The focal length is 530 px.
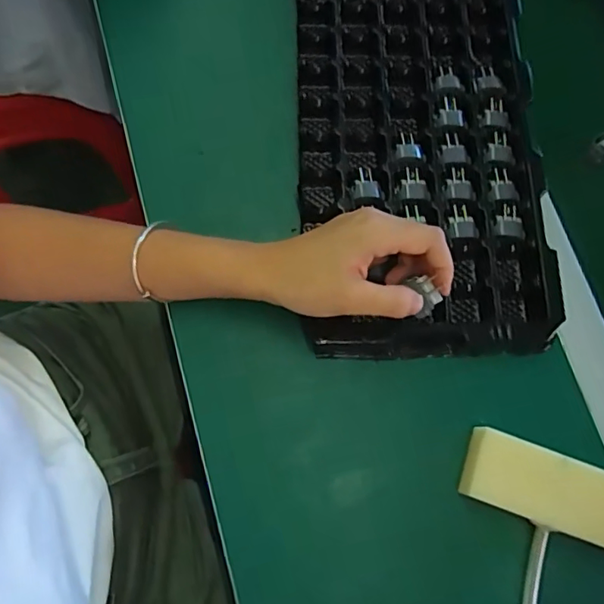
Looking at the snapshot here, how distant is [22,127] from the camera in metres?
0.763

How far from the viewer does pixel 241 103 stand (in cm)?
74.3

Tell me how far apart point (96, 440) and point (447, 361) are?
0.971 ft

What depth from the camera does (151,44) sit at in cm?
66.9

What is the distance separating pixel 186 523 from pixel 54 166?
0.586m

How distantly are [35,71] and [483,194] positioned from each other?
23.16 inches

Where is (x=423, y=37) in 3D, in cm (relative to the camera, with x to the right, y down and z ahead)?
(10.6, -23.1, 46.1)

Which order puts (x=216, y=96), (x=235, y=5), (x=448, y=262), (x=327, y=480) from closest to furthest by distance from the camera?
(x=448, y=262) → (x=327, y=480) → (x=235, y=5) → (x=216, y=96)

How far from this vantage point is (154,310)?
0.559 m

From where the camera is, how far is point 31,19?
1.934 feet

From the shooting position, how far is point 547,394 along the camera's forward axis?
41.6 centimetres

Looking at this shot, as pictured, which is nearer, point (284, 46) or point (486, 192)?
point (486, 192)

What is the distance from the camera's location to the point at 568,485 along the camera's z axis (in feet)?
1.242

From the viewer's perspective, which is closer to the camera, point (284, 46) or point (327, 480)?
point (327, 480)

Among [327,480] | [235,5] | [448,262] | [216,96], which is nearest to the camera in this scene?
[448,262]

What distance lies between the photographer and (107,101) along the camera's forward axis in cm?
72.1

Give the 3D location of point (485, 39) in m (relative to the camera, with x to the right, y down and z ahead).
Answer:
(0.167, -0.240, 0.485)

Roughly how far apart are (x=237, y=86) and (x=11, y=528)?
0.622 meters

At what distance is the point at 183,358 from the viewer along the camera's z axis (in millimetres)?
412

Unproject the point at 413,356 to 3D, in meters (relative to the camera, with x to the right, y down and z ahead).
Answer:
(0.087, 0.042, 0.423)

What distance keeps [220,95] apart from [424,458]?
55.9 cm

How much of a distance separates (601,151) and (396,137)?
0.185 meters

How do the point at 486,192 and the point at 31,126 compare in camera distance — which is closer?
the point at 486,192
